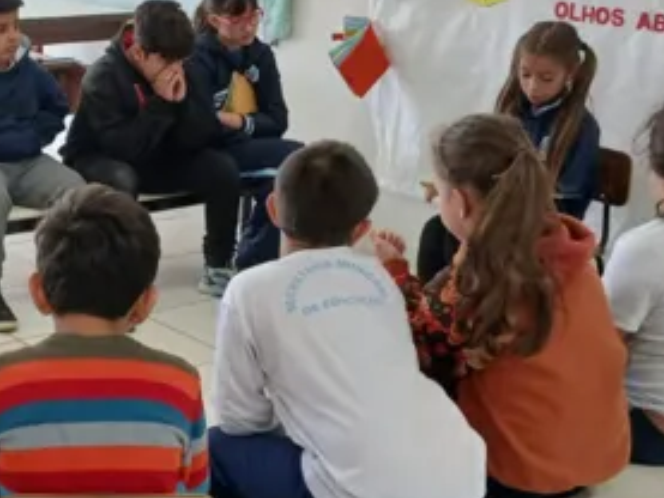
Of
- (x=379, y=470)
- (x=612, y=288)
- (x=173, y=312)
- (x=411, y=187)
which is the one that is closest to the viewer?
(x=379, y=470)

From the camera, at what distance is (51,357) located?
51.8 inches

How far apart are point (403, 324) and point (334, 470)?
7.4 inches

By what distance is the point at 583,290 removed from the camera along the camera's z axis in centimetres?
166

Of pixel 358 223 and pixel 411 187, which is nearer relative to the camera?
pixel 358 223

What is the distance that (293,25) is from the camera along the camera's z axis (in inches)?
164

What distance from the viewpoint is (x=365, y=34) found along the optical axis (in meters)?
3.95

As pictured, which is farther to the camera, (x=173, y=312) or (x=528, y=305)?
(x=173, y=312)

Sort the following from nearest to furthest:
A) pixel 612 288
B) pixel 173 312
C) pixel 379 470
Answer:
pixel 379 470, pixel 612 288, pixel 173 312

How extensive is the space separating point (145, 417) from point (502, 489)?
0.59m

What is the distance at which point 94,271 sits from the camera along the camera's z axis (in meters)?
1.36

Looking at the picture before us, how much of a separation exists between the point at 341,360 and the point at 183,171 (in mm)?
1966

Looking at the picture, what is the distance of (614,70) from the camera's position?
342 cm

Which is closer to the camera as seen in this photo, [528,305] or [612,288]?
[528,305]

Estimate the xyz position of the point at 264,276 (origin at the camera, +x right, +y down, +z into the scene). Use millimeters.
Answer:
(-79, 32, 1477)

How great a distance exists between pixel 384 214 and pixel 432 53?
0.53 m

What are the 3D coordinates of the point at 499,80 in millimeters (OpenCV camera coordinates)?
(469, -482, 3677)

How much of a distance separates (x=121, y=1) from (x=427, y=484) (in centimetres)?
363

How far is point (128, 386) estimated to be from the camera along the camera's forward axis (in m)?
1.32

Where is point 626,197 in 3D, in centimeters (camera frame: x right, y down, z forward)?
(72, -13, 327)

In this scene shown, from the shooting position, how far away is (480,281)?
158cm

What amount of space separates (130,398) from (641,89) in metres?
2.36

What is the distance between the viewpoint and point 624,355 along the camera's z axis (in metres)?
1.72
